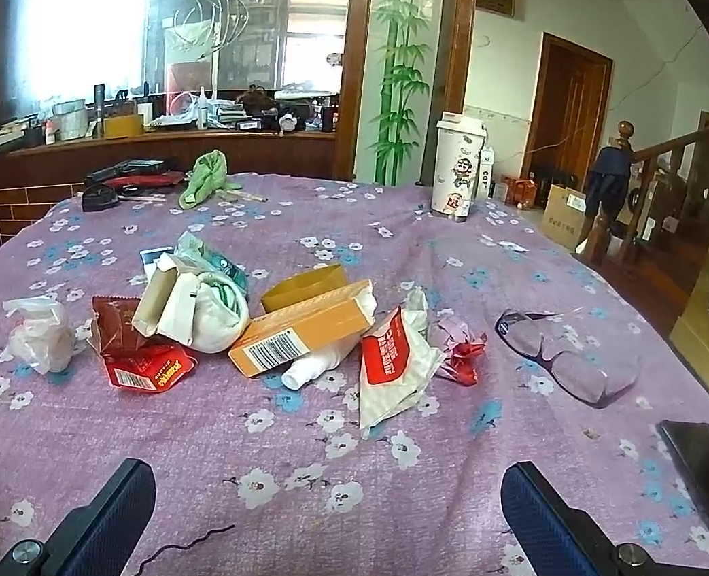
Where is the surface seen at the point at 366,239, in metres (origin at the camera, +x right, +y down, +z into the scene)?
(0.016, -0.068, 0.574)

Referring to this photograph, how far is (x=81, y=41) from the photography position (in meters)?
0.936

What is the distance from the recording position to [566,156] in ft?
14.213

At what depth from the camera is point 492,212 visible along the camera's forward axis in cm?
79.3

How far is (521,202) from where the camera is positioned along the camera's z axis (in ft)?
13.663

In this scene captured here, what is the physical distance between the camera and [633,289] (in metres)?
2.297

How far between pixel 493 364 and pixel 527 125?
464.8 centimetres

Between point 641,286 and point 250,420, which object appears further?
point 641,286

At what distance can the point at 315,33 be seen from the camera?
0.996m

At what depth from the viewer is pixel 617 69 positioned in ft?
12.556

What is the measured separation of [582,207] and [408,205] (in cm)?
292.7

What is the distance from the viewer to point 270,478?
0.704 ft

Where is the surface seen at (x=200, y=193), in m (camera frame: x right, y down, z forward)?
(-0.257, -0.165, 0.661)

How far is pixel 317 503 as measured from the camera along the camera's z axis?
19.7 centimetres

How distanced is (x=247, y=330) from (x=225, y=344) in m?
0.023

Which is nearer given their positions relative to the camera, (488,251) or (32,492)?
(32,492)

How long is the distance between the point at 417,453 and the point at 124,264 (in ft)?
1.258

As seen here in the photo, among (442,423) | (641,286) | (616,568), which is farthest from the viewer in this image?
(641,286)

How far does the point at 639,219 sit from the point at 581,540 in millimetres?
3598

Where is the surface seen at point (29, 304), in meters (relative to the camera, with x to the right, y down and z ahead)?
(-0.219, 0.003, 0.220)

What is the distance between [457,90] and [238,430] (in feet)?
3.158

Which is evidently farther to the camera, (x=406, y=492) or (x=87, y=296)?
(x=87, y=296)

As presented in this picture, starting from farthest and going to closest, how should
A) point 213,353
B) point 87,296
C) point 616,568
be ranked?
point 87,296
point 213,353
point 616,568
